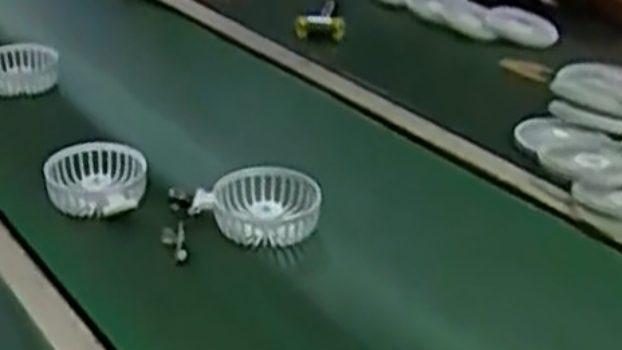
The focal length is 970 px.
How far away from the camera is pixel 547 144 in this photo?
97.2cm

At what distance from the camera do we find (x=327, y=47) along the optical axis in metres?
1.332

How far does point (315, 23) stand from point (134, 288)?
54.6 cm

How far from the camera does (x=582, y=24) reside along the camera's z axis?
56.20 inches

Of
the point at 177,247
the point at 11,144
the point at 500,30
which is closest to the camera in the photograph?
the point at 177,247

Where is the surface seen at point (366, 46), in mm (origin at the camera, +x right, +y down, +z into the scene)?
(79, -186, 1415)

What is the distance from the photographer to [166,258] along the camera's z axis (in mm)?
872

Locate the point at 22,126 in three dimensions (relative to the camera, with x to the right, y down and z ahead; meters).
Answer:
(-0.346, -0.057, 1.133)

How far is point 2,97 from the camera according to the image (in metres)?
1.107

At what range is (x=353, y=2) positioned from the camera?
146.0 cm

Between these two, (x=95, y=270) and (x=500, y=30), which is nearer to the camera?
(x=95, y=270)

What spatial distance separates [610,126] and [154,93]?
0.527 m

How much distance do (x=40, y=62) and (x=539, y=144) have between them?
1.885ft

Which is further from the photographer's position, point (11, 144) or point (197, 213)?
point (11, 144)

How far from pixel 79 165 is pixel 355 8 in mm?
655

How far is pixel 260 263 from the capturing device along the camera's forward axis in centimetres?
83.4

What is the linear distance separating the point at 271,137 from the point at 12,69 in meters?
0.331

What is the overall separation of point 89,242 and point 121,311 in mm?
70

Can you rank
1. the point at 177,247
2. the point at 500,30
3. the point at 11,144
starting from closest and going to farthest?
the point at 177,247 → the point at 11,144 → the point at 500,30

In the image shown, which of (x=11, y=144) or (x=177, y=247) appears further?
(x=11, y=144)

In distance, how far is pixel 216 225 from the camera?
0.843 meters

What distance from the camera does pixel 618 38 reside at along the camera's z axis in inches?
56.42

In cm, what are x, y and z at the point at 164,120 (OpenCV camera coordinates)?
(-18.2, -6.8, 119.0)
